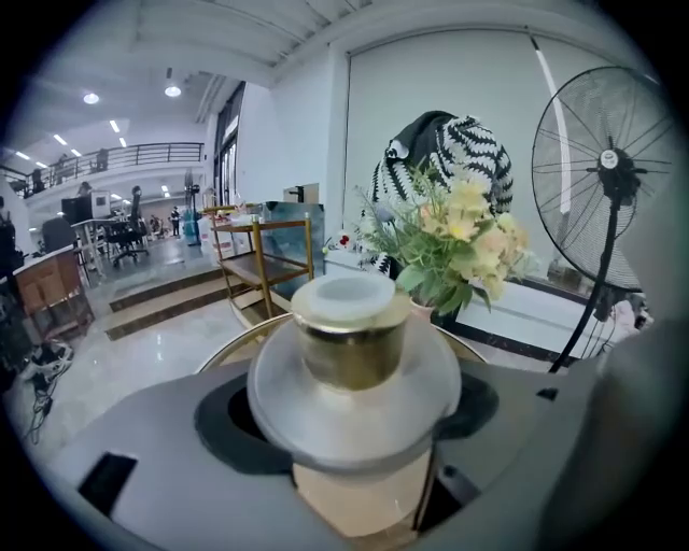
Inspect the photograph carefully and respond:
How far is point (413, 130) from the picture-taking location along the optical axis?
0.482 meters

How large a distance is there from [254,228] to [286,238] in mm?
659

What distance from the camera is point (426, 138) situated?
0.461 meters

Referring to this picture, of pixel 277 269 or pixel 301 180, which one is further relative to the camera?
pixel 301 180

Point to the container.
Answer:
(350, 334)

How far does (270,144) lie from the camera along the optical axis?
157.2 centimetres

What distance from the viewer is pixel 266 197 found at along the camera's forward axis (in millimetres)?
1821

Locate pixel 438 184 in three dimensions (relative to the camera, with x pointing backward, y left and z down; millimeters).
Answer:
(-434, -281, -286)

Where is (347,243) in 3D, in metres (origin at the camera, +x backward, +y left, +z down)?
(-1.382, 0.014, -0.276)

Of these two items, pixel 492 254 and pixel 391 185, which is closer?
pixel 492 254

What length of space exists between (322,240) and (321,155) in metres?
0.763

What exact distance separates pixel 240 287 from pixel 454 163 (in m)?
1.680

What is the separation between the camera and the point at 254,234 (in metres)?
0.481

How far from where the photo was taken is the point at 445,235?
134 mm

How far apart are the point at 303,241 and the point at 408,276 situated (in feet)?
3.858

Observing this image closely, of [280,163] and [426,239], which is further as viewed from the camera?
[280,163]

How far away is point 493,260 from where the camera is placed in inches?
5.60

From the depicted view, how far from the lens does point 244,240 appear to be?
5.073 ft
